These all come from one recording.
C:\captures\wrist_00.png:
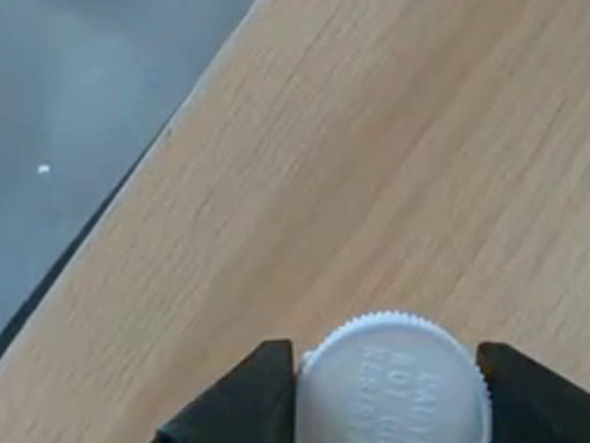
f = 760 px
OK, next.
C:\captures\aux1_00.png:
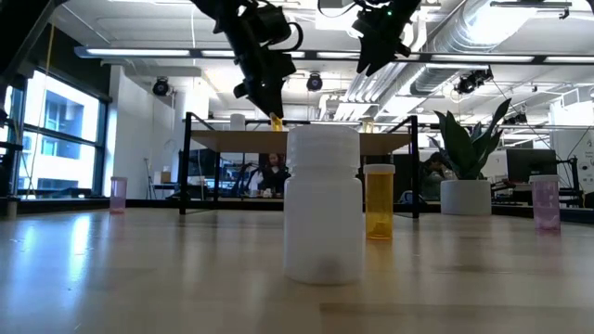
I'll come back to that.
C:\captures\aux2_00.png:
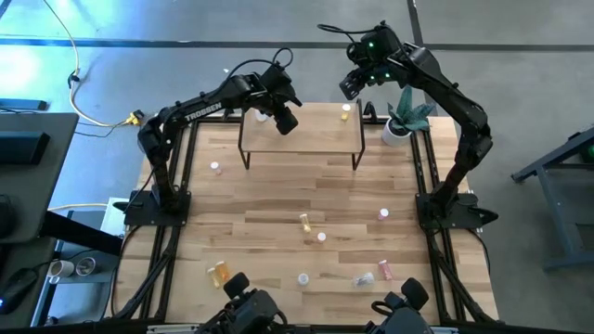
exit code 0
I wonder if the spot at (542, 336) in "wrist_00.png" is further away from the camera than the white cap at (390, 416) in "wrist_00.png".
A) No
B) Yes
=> B) Yes
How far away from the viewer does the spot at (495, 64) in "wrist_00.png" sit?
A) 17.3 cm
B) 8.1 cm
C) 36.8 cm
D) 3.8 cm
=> A) 17.3 cm
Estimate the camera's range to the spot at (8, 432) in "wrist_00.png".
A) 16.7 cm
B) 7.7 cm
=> A) 16.7 cm
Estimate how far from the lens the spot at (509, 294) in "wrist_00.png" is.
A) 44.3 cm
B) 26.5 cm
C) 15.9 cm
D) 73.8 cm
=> C) 15.9 cm
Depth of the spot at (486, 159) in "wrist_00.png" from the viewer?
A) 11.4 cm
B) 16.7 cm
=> B) 16.7 cm
